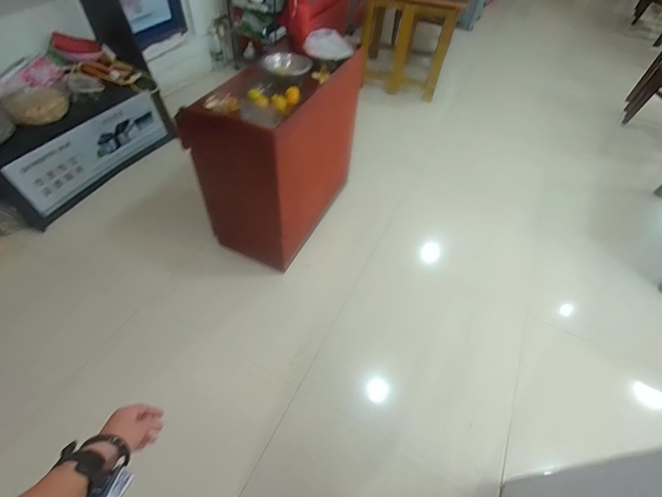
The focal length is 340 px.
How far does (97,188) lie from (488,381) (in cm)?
269.0

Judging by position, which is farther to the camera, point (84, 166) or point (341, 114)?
point (84, 166)

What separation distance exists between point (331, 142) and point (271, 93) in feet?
1.303

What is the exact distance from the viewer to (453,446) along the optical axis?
134.2cm

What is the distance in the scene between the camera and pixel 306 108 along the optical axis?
131.2cm

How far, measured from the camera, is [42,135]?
6.520ft

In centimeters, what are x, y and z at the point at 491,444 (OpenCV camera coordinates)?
(63.5, 77.4, 134.7)

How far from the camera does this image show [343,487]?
1.252 m

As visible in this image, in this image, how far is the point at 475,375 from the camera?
1.524 metres

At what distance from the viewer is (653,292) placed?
208.1 cm

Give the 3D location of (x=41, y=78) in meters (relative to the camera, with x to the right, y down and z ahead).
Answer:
(-1.624, -0.954, 1.913)

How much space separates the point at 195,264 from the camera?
6.534 feet

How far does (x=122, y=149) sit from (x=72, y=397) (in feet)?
5.263

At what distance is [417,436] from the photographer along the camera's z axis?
1.355 meters

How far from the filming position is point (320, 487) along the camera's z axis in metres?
1.240

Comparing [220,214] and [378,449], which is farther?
[220,214]

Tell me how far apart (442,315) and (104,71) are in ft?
7.922

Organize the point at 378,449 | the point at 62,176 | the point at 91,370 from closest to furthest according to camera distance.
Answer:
the point at 378,449 < the point at 91,370 < the point at 62,176

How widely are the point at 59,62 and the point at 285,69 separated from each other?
156.5cm

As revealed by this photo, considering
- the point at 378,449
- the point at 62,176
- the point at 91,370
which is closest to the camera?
the point at 378,449

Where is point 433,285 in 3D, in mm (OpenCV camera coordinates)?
(564, 203, 1873)

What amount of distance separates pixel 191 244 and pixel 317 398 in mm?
1187

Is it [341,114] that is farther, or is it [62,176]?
[62,176]
